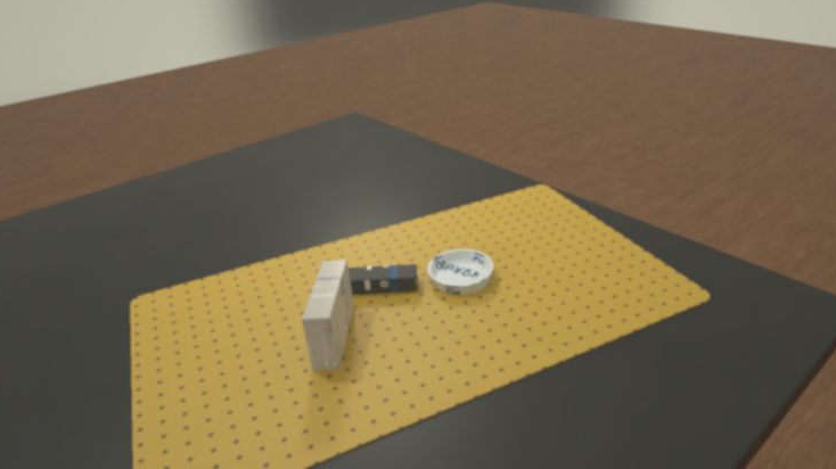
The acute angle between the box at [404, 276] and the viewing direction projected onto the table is 85°.
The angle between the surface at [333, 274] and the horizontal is 0°.
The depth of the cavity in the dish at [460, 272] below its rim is 1.0 cm.
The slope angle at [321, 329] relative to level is 90°.
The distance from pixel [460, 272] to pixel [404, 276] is 6.4 cm.
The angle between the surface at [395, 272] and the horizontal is 2°.
